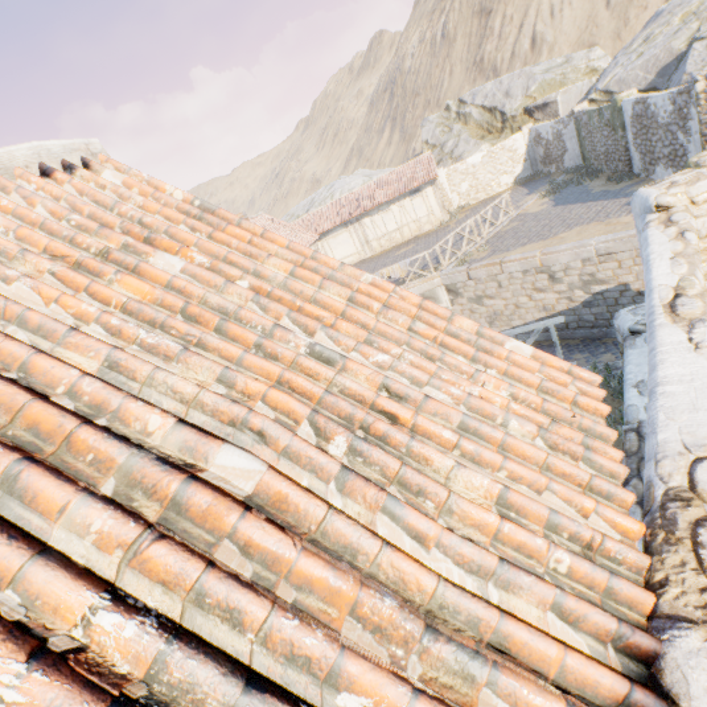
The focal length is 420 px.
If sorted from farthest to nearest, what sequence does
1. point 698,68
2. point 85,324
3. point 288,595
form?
point 698,68 → point 85,324 → point 288,595

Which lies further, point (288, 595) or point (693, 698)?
point (693, 698)

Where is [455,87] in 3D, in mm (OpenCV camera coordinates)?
(13222, -35001, 59004)

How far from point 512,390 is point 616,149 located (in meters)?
22.7

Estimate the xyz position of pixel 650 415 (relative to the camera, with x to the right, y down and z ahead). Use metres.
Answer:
(1.74, 0.37, 2.59)

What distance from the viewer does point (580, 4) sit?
4652 cm

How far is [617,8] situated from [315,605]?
5833cm

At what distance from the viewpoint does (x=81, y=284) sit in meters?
2.06

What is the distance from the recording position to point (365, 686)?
3.61ft

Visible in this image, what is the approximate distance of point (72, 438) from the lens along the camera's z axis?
4.54 feet

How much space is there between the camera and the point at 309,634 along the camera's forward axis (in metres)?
1.14

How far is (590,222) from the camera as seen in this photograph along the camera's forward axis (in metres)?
16.2

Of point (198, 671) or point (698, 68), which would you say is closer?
point (198, 671)

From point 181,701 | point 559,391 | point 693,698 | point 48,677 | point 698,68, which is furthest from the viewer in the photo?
point 698,68

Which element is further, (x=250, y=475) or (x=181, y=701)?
(x=250, y=475)

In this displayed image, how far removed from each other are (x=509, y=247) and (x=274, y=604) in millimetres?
18564

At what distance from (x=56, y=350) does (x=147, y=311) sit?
45 cm

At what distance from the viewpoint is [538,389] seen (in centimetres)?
273

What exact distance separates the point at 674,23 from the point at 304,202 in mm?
32180

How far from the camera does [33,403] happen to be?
1421mm

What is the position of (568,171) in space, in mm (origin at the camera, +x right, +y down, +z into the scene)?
(12352, -10469, 25965)

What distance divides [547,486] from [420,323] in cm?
126

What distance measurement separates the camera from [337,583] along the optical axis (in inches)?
50.6
